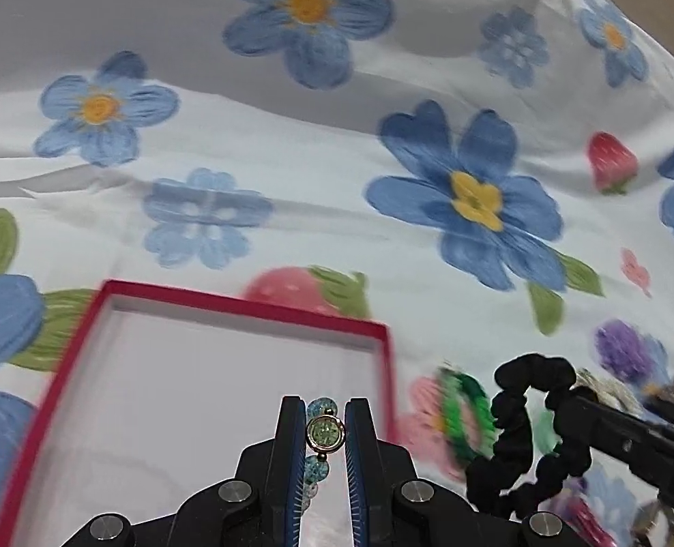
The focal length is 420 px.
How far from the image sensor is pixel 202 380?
26.3 cm

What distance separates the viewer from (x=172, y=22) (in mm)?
334

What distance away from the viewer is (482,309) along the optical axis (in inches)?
14.27

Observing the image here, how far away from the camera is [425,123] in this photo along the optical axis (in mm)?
468

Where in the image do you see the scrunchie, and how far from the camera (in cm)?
(520, 436), 19.5 cm

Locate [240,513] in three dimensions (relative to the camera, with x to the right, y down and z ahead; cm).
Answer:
(-1.8, 4.6, 7.0)

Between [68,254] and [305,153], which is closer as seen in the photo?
[68,254]

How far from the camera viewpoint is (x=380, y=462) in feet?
0.29

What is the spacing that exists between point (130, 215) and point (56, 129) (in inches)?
5.12

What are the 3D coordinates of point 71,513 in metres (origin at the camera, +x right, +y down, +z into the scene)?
(-0.149, 0.132, 0.172)

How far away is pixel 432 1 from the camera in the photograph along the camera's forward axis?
0.39m

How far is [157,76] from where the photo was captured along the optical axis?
1.201 feet

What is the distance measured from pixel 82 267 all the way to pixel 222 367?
141mm

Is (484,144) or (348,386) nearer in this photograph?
(348,386)

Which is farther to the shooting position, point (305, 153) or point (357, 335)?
point (305, 153)

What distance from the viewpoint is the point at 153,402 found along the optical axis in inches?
9.51

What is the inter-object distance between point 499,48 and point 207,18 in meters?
0.35

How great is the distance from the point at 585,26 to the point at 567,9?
1.57 inches
